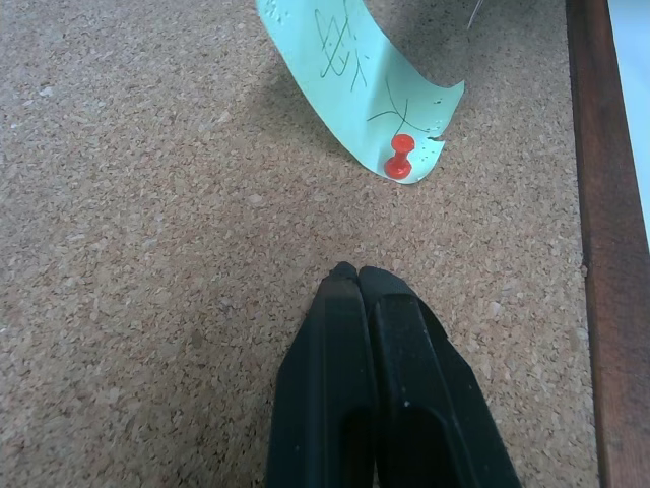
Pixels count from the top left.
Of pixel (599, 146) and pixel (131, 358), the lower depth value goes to pixel (131, 358).
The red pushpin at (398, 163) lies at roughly 5 inches from the camera.
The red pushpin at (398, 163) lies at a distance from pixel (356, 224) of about 1 inch.
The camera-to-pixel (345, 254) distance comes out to 4 inches.
